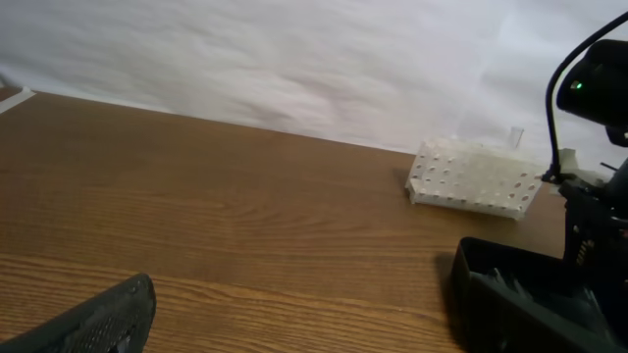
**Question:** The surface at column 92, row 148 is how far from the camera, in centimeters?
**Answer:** About 47.1 centimeters

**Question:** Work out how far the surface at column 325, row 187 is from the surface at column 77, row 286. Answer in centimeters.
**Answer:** About 32.0 centimeters

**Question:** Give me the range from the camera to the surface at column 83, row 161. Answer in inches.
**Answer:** About 17.3 inches

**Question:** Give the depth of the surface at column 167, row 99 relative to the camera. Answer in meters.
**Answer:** About 0.620 meters

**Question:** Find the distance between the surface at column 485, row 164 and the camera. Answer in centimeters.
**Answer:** About 45.2 centimeters

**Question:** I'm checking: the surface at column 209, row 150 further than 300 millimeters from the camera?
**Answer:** Yes

